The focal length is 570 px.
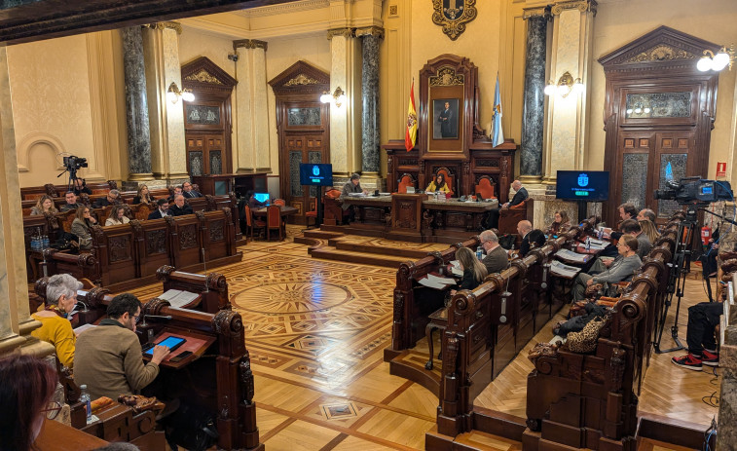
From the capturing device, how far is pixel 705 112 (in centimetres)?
1022

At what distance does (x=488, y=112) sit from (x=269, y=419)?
9.42 meters

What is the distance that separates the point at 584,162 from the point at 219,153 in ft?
28.6

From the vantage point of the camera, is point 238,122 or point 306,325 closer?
point 306,325

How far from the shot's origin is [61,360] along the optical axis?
3.78 metres

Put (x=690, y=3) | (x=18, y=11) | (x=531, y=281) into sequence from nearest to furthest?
(x=18, y=11) → (x=531, y=281) → (x=690, y=3)

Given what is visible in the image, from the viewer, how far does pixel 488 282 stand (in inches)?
195

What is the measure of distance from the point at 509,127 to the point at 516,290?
7454 millimetres

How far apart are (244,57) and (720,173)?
1112cm

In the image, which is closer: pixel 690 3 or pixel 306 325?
pixel 306 325

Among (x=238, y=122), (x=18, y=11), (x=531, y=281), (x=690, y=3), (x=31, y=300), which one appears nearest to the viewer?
(x=18, y=11)

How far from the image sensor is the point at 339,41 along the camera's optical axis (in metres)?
13.5

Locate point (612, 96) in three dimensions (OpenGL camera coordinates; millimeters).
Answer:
(4725, 2485, -11078)

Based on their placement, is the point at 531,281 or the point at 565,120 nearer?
the point at 531,281

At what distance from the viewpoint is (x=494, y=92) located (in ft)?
40.5

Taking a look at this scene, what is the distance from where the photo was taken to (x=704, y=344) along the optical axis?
5.38 m

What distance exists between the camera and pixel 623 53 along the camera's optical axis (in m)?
10.9

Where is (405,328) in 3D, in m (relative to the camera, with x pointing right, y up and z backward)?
(0.38, -1.06, -5.88)

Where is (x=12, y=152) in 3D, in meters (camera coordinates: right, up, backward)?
(-1.73, 0.35, -2.78)

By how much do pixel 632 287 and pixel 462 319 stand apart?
4.62 ft

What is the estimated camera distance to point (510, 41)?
39.5 ft

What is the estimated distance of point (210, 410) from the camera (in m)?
4.31

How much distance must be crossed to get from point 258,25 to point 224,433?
12.7m
